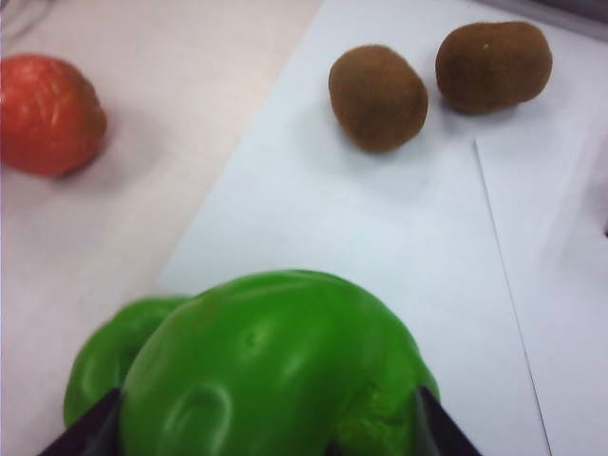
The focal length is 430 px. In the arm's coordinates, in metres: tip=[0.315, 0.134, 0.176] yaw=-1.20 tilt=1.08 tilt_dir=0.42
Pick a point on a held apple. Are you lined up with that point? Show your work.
Held apple: pixel (275, 370)
Where the gripper would land if lowered vertically: (269, 394)
Gap right in the picture ≈ 0.004 m
Gap up in the picture ≈ 0.002 m
Picture right, in the arm's axes = (cos(yaw), sin(yaw)) = (cos(-1.20), sin(-1.20)) = (0.362, -0.932)
Picture up, in the arm's axes = (-sin(yaw), cos(yaw)) = (0.932, 0.362)
Move = gap right · picture right + gap up · picture up = 0.004 · (0.362, -0.932) + 0.002 · (0.932, 0.362) = (0.003, -0.003) m
Target = tip + move = (0.315, 0.134) + (0.003, -0.003) = (0.318, 0.131) m
Length of the move = √(0.003² + (-0.003)²) = 0.004 m
Lined up (within 0.02 m)? 0.004 < 0.02, so yes
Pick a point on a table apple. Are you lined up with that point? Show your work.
Table apple: pixel (104, 356)
Where the gripper would land if lowered vertically: (269, 394)
Gap right in the picture ≈ -0.083 m
Gap up in the picture ≈ 0.026 m
Picture right, in the arm's axes = (cos(yaw), sin(yaw)) = (cos(-1.20), sin(-1.20)) = (0.362, -0.932)
Picture up, in the arm's axes = (-sin(yaw), cos(yaw)) = (0.932, 0.362)
Move = gap right · picture right + gap up · picture up = -0.083 · (0.362, -0.932) + 0.026 · (0.932, 0.362) = (-0.006, 0.087) m
Target = tip + move = (0.315, 0.134) + (-0.006, 0.087) = (0.309, 0.221) m
Length of the move = √((-0.006)² + 0.087²) = 0.087 m
Lined up (within 0.02 m)? 0.087 ≥ 0.02, so no
